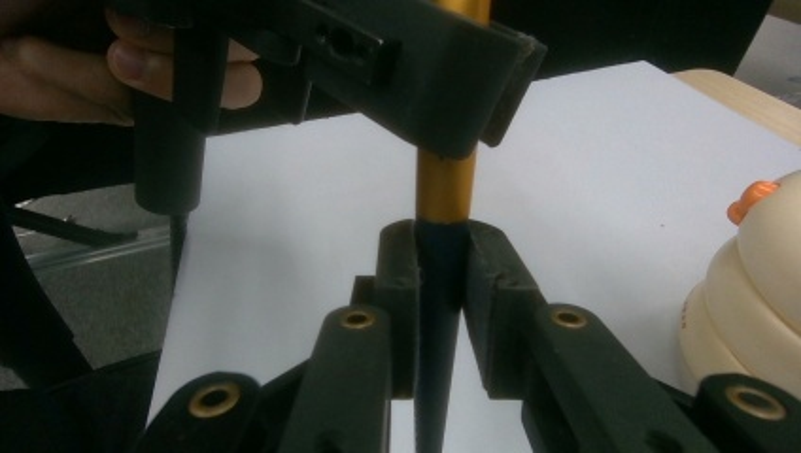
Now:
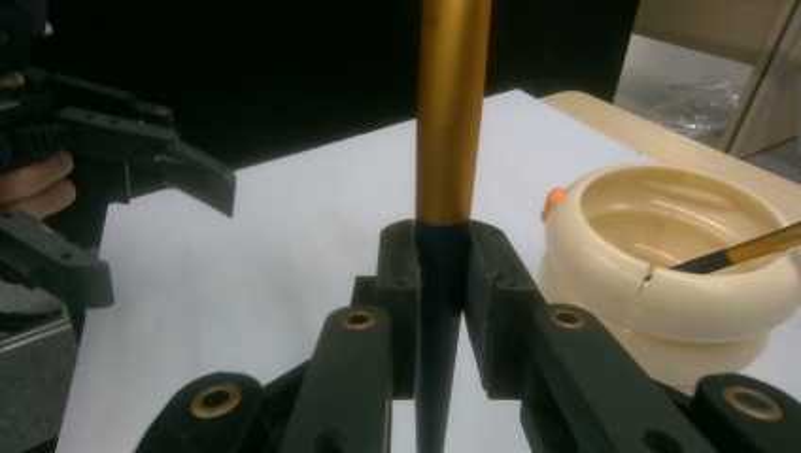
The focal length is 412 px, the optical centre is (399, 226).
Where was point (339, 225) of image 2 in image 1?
hidden
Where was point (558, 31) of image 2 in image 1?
[679, 0]
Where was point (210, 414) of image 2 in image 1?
on the gripper
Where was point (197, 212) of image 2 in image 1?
[290, 156]
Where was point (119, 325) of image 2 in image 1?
[213, 263]
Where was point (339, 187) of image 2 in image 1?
hidden
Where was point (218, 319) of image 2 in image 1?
[312, 272]
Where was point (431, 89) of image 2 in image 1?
moved
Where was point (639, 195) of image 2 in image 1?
out of view
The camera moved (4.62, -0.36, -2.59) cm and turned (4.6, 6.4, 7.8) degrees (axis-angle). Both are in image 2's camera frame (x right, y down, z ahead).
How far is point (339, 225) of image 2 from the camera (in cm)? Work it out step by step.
In image 1: hidden, so can't triangulate
Estimated depth: about 36.0 cm
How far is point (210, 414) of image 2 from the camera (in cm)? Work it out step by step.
In image 1: it moves with the camera, so can't triangulate
Estimated depth: about 5.2 cm
